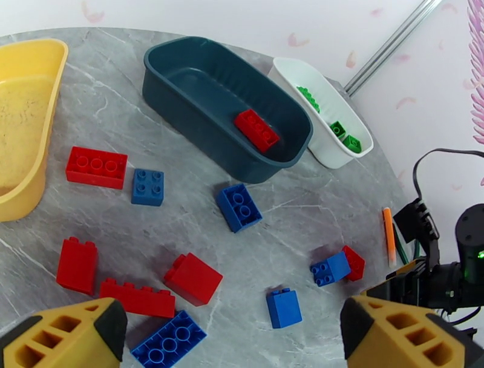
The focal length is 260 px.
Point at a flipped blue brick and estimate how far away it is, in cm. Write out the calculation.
Position in the image: (239, 210)
Edges: (227, 187), (248, 226)
Size in the image = sqrt((248 - 227)**2 + (226 - 187)**2) = 44 px
True size ~ 4.9 cm
Depth = focal length * true size / size in the image = 260 * 4.9 / 44 = 29.0 cm
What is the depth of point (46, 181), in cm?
21.1
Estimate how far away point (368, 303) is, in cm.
7.8
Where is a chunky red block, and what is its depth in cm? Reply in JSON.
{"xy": [89, 166], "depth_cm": 23.1}
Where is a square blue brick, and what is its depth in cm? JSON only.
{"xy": [148, 187], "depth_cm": 24.6}
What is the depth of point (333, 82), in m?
0.701
